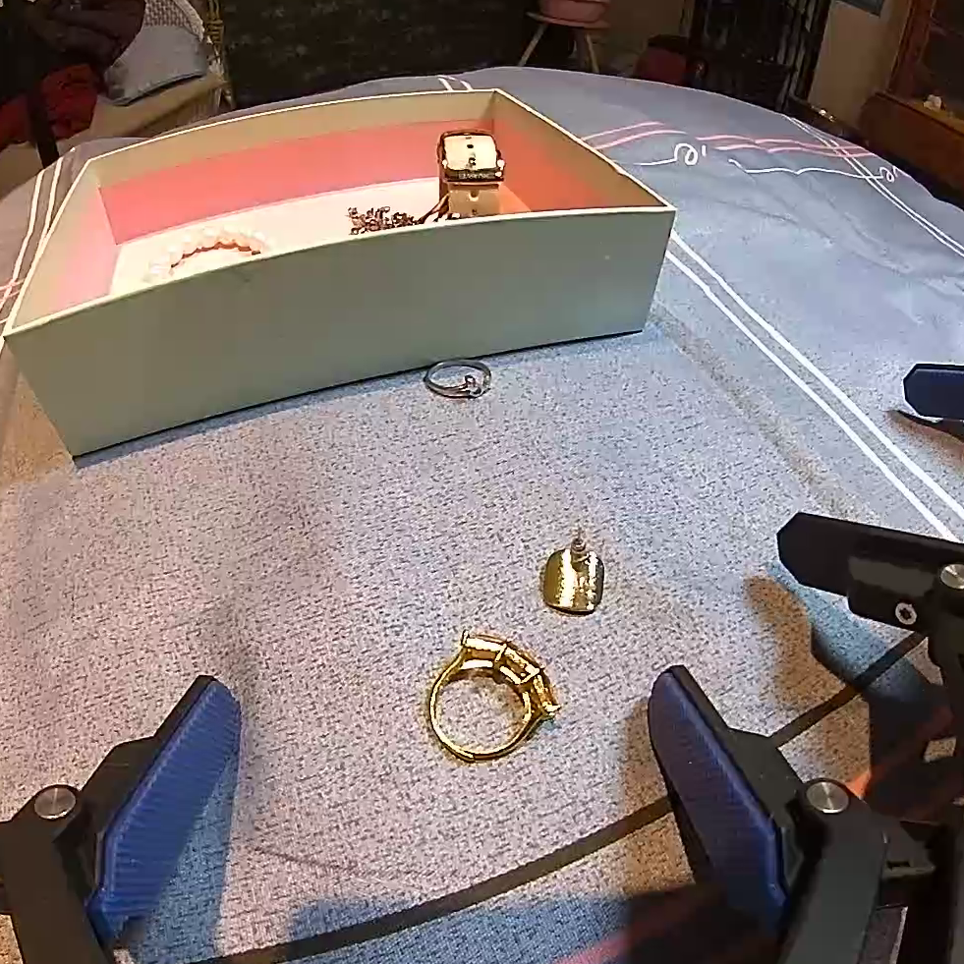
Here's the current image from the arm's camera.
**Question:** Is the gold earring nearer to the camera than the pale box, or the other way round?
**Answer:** Should be the gold earring.

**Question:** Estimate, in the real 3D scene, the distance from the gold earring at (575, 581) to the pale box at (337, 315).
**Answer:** approx 9 centimetres

